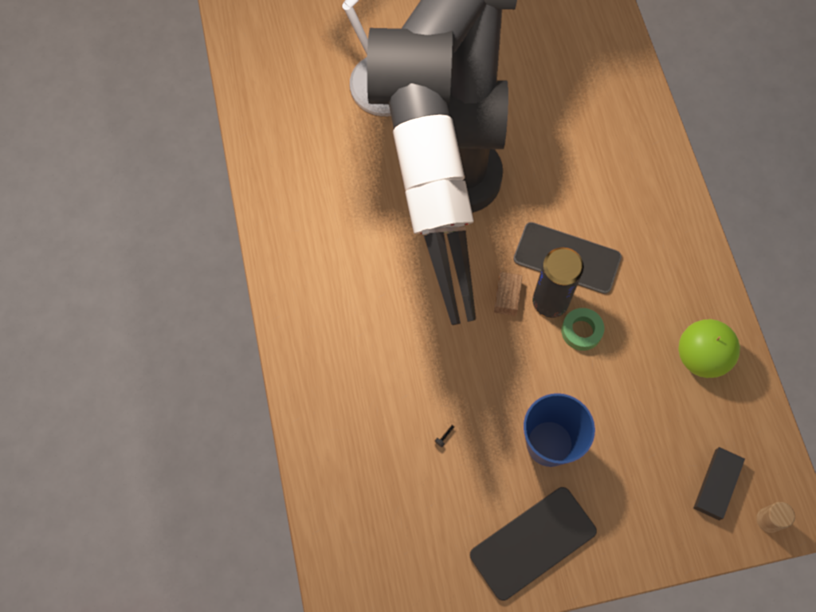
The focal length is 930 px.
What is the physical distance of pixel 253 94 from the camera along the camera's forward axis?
57.94 inches

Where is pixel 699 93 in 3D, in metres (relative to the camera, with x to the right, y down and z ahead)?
(0.804, -0.586, 2.573)

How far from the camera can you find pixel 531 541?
3.984ft

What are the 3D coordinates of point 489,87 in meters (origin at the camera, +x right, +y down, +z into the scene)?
(0.105, -0.281, 1.196)

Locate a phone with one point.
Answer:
(590,252)

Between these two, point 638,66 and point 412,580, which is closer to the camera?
point 412,580

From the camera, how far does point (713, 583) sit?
6.923 ft

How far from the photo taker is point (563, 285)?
1.214 metres

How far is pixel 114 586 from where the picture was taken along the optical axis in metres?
2.119

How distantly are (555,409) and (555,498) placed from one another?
11.8 centimetres

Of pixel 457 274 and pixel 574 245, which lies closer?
pixel 457 274

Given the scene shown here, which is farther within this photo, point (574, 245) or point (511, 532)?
point (574, 245)

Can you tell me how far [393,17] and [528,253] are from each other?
470mm

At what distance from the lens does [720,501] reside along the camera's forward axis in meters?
1.220

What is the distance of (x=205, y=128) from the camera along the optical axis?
2.547m

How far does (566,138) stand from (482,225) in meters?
0.199

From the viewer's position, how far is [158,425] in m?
2.251

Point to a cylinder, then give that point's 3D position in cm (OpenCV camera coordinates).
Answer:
(775, 517), at (46.7, 26.8, 118.2)

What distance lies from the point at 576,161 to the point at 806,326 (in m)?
1.198
